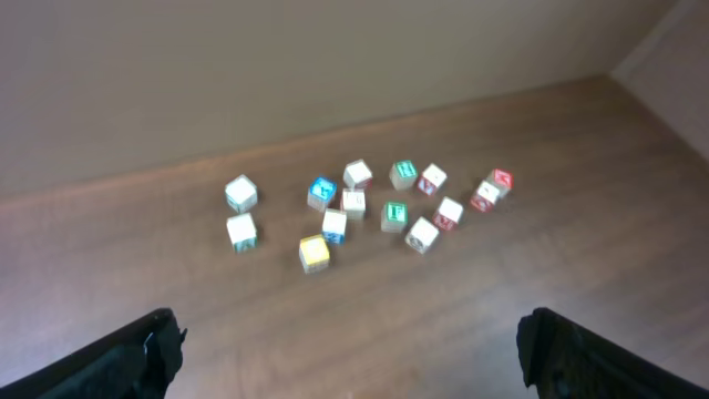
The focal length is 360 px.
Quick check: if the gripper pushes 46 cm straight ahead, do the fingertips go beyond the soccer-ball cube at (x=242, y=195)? Yes.
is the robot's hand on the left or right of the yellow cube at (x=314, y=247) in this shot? Right.
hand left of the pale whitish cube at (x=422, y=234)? Yes.
